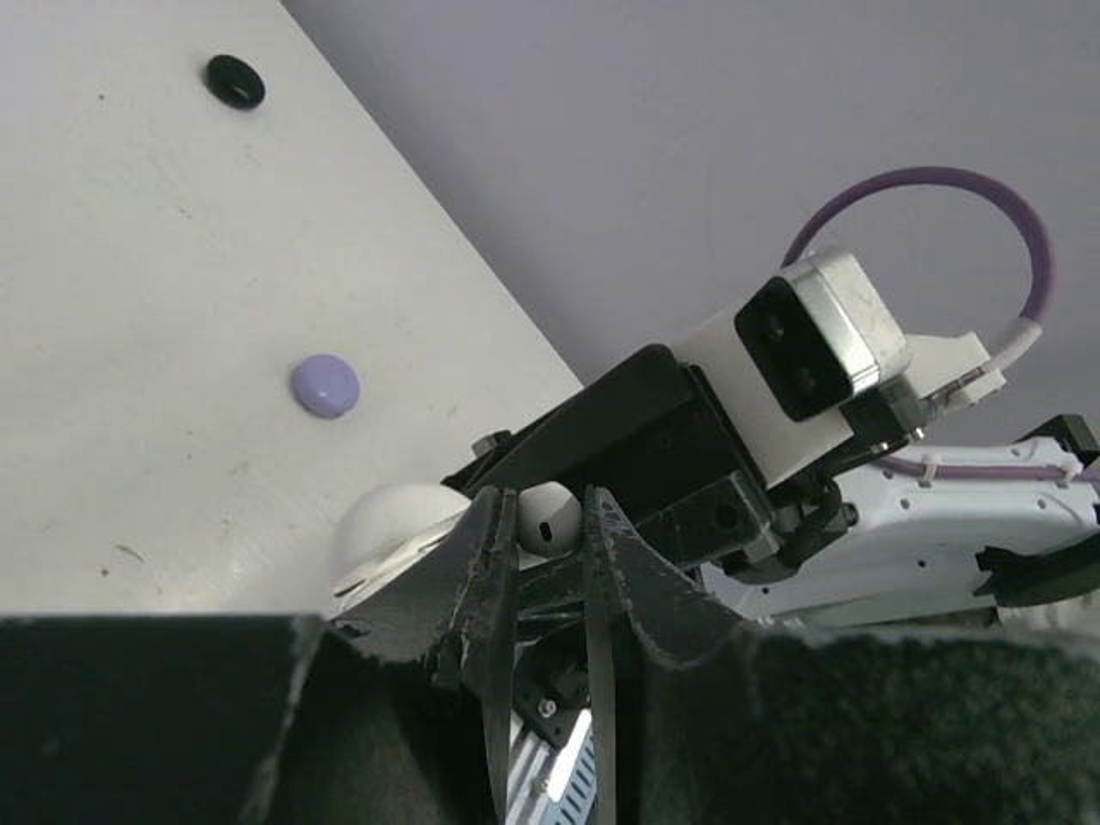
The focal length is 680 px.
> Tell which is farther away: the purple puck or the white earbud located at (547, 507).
The purple puck
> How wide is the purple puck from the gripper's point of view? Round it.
About 2 in
